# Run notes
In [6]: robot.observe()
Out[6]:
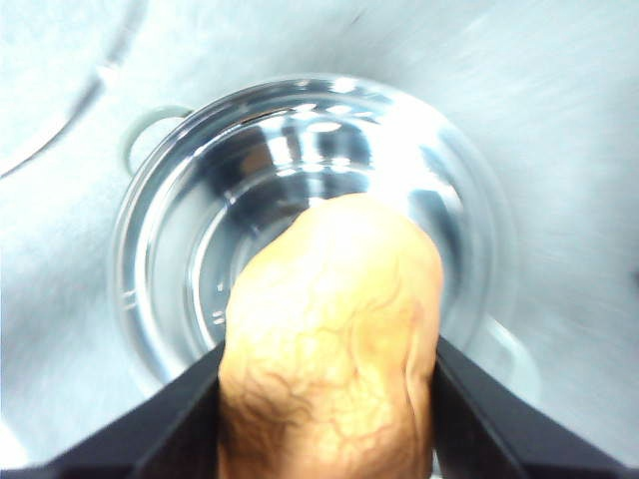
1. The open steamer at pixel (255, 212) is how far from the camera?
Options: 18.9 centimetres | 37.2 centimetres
37.2 centimetres
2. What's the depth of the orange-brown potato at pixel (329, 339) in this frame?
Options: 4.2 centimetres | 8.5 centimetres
8.5 centimetres
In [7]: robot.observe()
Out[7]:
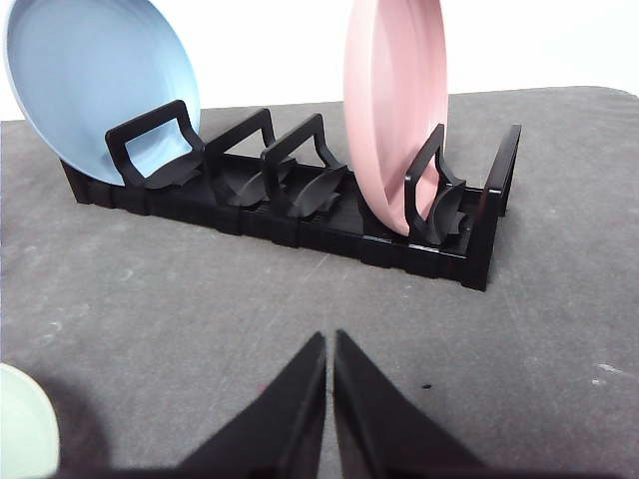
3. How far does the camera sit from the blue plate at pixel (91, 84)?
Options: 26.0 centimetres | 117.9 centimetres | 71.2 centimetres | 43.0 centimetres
43.0 centimetres
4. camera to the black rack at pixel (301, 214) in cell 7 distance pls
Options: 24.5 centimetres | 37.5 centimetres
37.5 centimetres
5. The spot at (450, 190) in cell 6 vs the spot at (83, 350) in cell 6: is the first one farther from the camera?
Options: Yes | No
No
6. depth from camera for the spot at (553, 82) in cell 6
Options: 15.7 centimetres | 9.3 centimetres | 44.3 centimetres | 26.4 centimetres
44.3 centimetres
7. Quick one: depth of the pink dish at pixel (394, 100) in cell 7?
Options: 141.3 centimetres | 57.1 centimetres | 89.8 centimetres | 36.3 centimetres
36.3 centimetres
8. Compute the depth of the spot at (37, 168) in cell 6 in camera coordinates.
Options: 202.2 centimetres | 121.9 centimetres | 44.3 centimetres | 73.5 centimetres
44.3 centimetres
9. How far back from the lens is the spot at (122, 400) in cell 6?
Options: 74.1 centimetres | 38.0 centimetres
38.0 centimetres
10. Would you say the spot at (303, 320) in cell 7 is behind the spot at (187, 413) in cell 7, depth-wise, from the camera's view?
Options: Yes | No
Yes
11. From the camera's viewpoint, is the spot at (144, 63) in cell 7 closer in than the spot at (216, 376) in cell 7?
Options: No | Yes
No
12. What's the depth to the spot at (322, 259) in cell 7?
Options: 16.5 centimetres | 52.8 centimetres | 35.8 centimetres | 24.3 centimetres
35.8 centimetres
